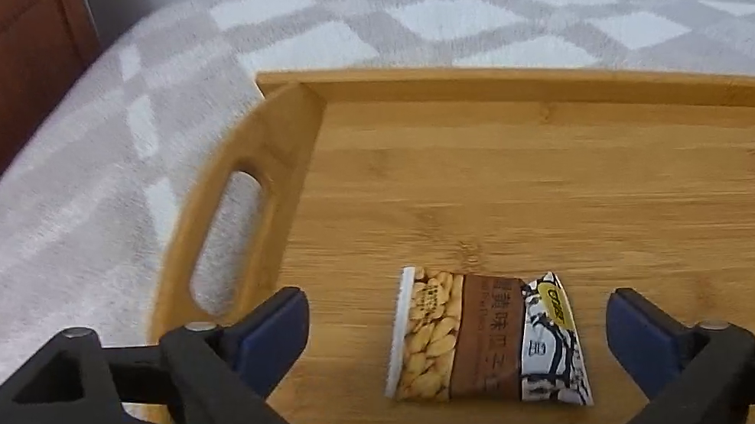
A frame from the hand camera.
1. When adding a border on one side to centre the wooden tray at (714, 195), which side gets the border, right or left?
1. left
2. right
2
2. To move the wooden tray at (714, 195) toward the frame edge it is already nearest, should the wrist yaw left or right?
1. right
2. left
2
